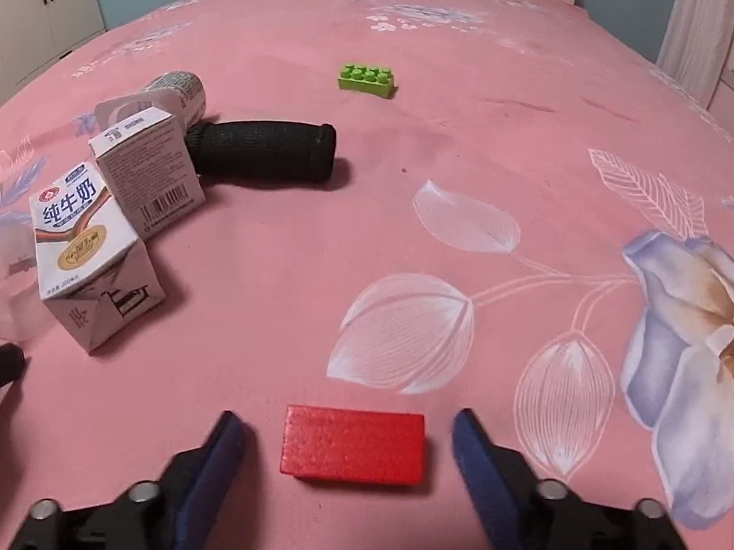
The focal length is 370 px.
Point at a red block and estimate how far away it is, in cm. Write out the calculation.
Position in the image: (353, 452)
Edges: (282, 441), (425, 452)
Apparent size = sqrt((425 - 282)**2 + (452 - 441)**2) = 143 px
Physical size ~ 3.9 cm
Distance = focal length * physical size / apparent size = 370 * 3.9 / 143 = 10.1 cm
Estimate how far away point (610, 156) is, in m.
0.20
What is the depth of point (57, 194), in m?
0.15
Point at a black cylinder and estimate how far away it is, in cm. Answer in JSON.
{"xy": [265, 150], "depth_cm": 17.6}
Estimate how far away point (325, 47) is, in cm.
33.4
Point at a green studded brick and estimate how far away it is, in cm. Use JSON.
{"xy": [368, 78], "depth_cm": 24.9}
